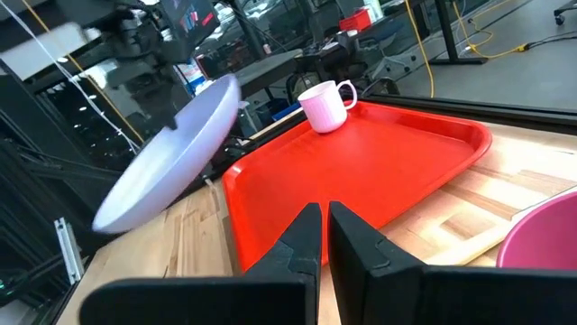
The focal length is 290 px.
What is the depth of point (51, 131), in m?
2.955
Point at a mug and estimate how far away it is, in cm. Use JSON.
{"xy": [319, 99], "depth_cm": 61.8}
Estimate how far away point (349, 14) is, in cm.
286.5
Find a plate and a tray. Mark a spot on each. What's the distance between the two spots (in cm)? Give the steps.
Plate: at (129, 213), depth: about 29.6 cm
Tray: at (375, 165), depth: about 45.3 cm
Difference across the image: about 29.7 cm
Depth difference = 45.3 - 29.6 = 15.7 cm
Distance = sqrt(difference across the image^2 + depth difference^2) = sqrt(29.7^2 + 15.7^2) = 33.6 cm
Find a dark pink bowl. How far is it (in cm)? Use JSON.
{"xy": [539, 244], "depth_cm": 17.7}
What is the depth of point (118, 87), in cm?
39.4
